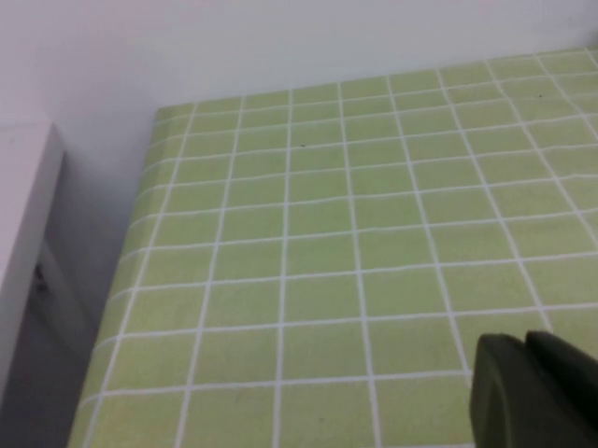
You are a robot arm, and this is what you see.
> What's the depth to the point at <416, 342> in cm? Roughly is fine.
approx. 31 cm
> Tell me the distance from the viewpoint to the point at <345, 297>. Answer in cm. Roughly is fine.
approx. 35 cm
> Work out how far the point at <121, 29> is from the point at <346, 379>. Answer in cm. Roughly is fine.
approx. 41 cm
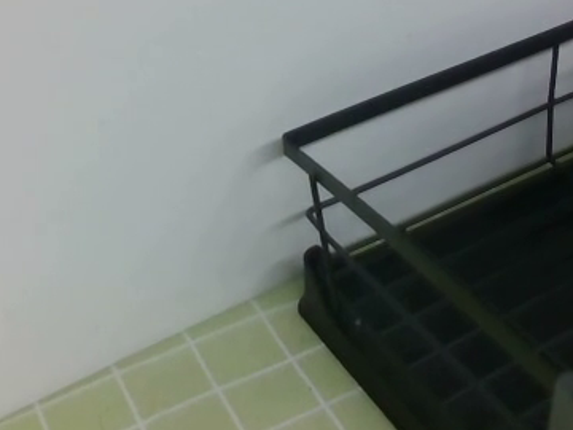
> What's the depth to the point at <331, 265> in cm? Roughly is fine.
approx. 59 cm
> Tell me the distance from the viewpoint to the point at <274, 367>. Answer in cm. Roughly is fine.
approx. 59 cm
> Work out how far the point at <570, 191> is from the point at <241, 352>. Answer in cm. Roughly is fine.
approx. 26 cm
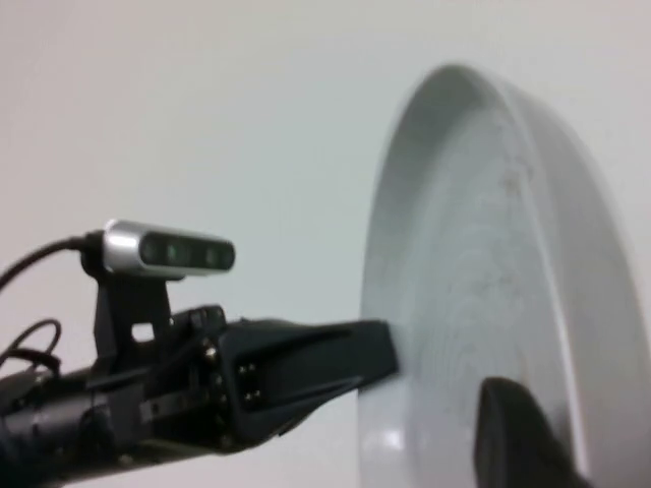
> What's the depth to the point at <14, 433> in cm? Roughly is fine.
approx. 27 cm
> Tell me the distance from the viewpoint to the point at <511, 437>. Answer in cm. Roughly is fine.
approx. 9 cm
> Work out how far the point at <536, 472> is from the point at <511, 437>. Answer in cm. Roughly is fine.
approx. 1 cm
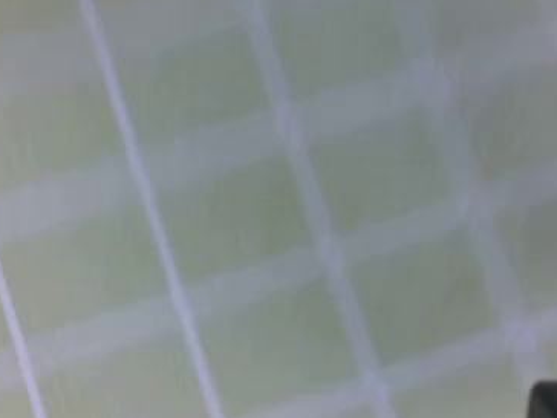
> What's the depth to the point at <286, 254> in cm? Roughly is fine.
approx. 29 cm
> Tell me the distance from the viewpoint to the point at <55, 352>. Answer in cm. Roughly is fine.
approx. 28 cm
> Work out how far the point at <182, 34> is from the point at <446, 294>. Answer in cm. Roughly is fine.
approx. 12 cm
